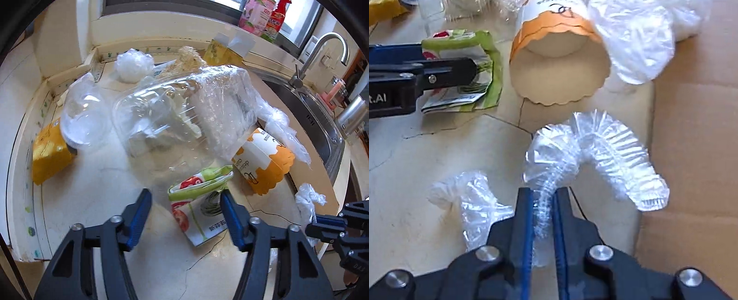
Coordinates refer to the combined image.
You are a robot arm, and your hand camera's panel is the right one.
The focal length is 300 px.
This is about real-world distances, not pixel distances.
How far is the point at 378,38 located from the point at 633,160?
0.30 m

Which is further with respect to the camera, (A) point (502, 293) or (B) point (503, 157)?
(B) point (503, 157)

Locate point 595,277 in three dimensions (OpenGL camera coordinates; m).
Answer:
(0.012, -0.035, -0.075)

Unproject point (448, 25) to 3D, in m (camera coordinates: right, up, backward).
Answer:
(-0.091, 0.107, -0.226)

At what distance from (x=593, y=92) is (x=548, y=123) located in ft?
0.11

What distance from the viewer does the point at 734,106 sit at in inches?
5.94

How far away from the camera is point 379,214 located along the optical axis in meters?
0.18

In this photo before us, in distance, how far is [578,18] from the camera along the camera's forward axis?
14.5 centimetres

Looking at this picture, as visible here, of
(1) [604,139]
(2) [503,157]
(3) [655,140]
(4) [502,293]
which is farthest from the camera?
(2) [503,157]

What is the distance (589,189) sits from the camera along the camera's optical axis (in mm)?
162

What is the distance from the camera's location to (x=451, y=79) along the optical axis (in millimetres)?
178

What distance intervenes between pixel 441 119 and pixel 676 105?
15.9 cm

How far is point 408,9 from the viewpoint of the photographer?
0.853ft

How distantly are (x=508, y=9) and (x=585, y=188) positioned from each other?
0.13 meters

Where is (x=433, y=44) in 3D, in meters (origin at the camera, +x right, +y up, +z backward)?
(-0.087, 0.075, -0.189)

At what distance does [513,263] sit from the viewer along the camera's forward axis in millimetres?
76

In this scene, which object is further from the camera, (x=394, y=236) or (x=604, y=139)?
(x=394, y=236)

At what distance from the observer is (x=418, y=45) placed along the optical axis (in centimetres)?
21.9

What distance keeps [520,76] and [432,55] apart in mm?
84

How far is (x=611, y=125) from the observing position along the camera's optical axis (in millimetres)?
126

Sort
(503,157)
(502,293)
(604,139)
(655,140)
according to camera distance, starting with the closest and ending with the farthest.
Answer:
1. (502,293)
2. (604,139)
3. (655,140)
4. (503,157)

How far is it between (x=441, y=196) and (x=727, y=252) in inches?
6.41

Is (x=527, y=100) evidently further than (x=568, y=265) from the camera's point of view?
Yes
